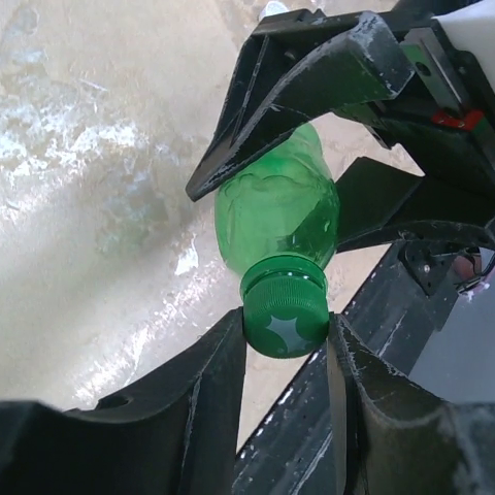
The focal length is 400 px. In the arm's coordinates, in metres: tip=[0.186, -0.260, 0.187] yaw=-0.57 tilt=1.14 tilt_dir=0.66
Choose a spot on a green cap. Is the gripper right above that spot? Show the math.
Green cap: pixel (284, 289)
Spot straight below the gripper: (285, 317)
Error right in the picture: about -0.010 m
Error up in the picture: about 0.009 m
Picture right, in the arm's axes = (cos(yaw), sin(yaw)) = (cos(-0.57), sin(-0.57)) = (0.842, -0.540)
Picture up, in the arm's axes = (-sin(yaw), cos(yaw)) = (0.540, 0.842)
Move = error right * picture right + error up * picture up = -0.010 * (0.842, -0.540) + 0.009 * (0.540, 0.842) = (-0.004, 0.013) m
Target = tip + move = (0.186, -0.260) + (-0.004, 0.013) = (0.182, -0.247) m
Distance to move = sqrt((-0.004)^2 + 0.013^2) = 0.014 m
Lined up (within 0.02 m)? 0.014 < 0.02, so yes
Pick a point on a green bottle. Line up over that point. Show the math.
Green bottle: pixel (276, 210)
Spot straight below the gripper: (285, 317)
Error right in the picture: about 0.001 m
Error up in the picture: about 0.042 m
Picture right, in the arm's axes = (cos(yaw), sin(yaw)) = (cos(-0.57), sin(-0.57)) = (0.842, -0.540)
Picture up, in the arm's axes = (-sin(yaw), cos(yaw)) = (0.540, 0.842)
Move = error right * picture right + error up * picture up = 0.001 * (0.842, -0.540) + 0.042 * (0.540, 0.842) = (0.024, 0.035) m
Target = tip + move = (0.186, -0.260) + (0.024, 0.035) = (0.210, -0.225) m
Distance to move = sqrt(0.024^2 + 0.035^2) = 0.042 m
Lined up before moving (within 0.02 m)? 0.042 >= 0.02, so no
